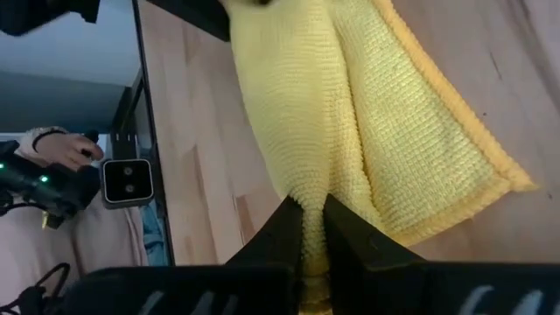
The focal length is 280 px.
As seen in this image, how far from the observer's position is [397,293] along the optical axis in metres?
0.044

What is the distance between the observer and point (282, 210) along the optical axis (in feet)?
0.291

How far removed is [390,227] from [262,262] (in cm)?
5.6

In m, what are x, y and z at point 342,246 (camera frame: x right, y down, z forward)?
(0.015, 0.022, 0.070)

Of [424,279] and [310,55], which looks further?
[310,55]

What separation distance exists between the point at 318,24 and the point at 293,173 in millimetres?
63

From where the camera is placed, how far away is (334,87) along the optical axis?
0.111 m

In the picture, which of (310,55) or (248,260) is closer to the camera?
(248,260)

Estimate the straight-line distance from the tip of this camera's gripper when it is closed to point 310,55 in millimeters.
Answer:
61

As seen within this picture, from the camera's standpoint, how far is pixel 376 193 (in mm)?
101

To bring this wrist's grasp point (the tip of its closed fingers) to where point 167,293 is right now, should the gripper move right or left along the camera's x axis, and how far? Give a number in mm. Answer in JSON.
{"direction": "left", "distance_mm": 25}

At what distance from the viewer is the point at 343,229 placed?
2.94 inches

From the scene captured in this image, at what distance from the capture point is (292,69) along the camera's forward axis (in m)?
0.115

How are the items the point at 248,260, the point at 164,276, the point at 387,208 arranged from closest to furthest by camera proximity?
the point at 164,276 → the point at 248,260 → the point at 387,208

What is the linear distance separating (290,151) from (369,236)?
0.045 m

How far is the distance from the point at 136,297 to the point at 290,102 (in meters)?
0.088

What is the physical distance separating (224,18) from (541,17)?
12.8cm

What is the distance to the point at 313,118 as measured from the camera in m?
0.108

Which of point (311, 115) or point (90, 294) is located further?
point (311, 115)

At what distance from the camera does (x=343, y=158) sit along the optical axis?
105 millimetres

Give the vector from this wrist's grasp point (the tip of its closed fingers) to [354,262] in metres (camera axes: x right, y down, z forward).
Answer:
(0.005, 0.004, -0.047)

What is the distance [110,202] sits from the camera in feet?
0.901

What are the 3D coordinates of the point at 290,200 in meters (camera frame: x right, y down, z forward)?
(0.003, 0.014, 0.096)

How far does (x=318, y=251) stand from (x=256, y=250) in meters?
0.030

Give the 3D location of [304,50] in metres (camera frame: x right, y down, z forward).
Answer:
(0.009, -0.044, 0.116)

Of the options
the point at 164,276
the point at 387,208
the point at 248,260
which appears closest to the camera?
the point at 164,276
